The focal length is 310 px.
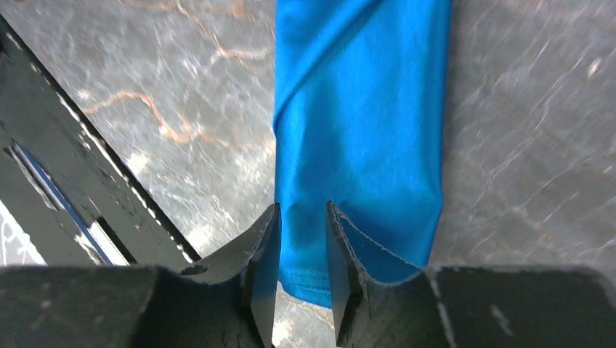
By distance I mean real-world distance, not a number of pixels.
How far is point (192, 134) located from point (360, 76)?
114mm

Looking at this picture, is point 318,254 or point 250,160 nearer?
point 318,254

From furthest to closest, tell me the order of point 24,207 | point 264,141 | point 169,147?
point 24,207 → point 169,147 → point 264,141

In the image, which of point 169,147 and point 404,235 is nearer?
point 404,235

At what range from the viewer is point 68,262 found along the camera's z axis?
0.250 metres

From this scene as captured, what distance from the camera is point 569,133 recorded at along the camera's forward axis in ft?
0.461

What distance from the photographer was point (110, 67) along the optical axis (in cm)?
22.2

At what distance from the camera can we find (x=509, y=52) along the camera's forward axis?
0.475 ft

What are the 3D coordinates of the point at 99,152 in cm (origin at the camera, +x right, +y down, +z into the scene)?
(-15.4, -1.7, 23.2)

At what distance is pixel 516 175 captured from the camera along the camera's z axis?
149 millimetres

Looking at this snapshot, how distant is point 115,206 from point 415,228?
0.211 m

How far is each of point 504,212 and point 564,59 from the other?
7.3 centimetres

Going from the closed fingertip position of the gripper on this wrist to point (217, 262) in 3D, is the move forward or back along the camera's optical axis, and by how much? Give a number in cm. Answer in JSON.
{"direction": "back", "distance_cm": 7.1}

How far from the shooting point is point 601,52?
13.4cm

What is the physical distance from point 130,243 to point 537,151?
0.261 meters

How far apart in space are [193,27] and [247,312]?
0.618ft

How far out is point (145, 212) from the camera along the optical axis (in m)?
0.224

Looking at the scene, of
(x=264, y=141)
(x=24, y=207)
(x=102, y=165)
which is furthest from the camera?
(x=24, y=207)

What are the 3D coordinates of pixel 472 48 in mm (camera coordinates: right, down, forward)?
(80, -61, 149)

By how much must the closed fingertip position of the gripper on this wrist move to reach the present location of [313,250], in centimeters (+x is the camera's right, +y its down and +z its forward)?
(0.5, 2.4, 2.1)

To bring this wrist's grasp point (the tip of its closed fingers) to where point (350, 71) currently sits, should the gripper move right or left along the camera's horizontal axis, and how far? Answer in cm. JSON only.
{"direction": "right", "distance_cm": 2.4}

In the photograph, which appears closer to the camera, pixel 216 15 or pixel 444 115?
pixel 444 115

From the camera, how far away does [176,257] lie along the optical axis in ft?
0.717

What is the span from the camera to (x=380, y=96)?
0.513 feet

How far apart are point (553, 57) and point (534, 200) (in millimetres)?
65

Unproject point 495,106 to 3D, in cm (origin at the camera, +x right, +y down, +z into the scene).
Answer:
(9.0, -3.3, 14.9)

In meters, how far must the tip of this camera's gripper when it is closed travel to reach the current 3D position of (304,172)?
0.025
